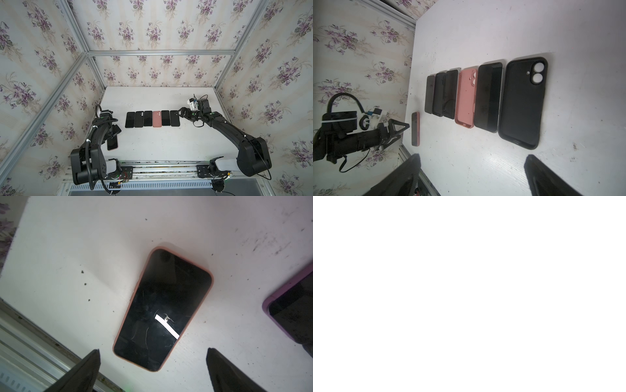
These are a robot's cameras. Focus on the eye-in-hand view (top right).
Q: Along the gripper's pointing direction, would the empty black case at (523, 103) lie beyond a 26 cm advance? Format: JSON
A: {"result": false}
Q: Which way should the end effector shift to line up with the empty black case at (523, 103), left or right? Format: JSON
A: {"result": "right"}
